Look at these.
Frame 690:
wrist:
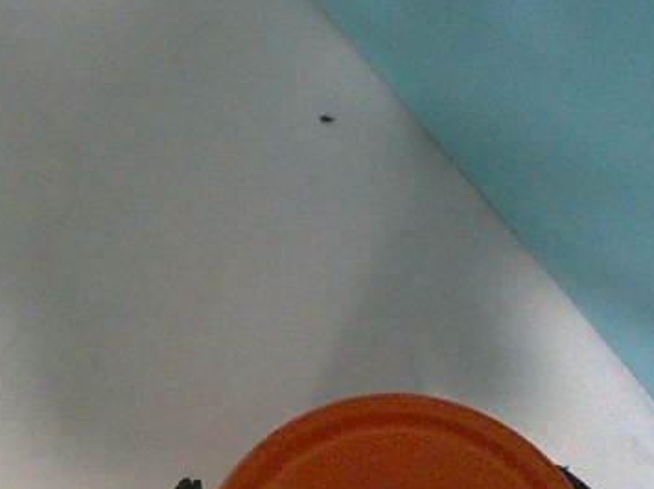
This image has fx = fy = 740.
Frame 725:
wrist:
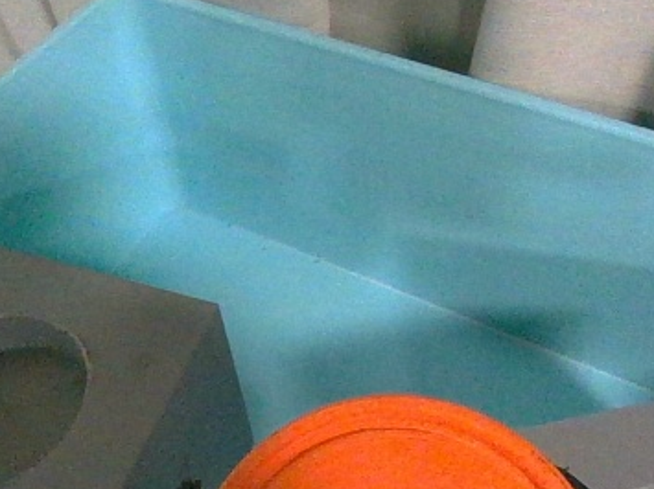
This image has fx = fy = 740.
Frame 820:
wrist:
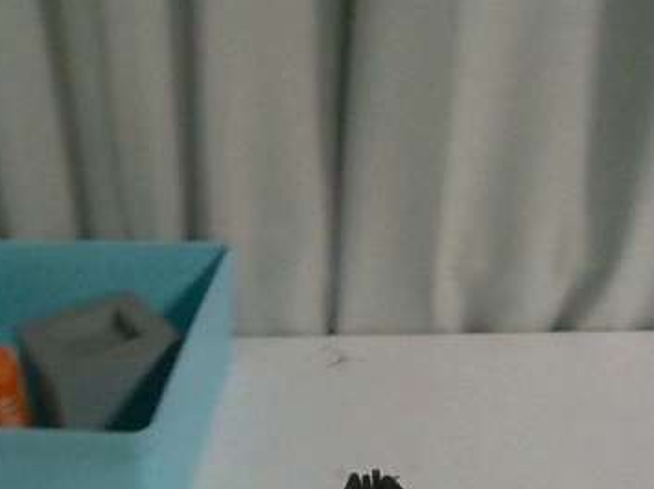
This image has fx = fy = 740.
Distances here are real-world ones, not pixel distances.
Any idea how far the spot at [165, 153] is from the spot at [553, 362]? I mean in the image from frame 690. 0.11 m
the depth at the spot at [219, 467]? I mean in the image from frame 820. 0.47 m
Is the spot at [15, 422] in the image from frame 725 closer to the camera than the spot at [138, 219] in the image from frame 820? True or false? true
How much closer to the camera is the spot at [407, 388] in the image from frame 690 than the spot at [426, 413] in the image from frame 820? 0.36 m
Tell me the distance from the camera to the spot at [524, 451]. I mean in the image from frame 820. 0.49 m
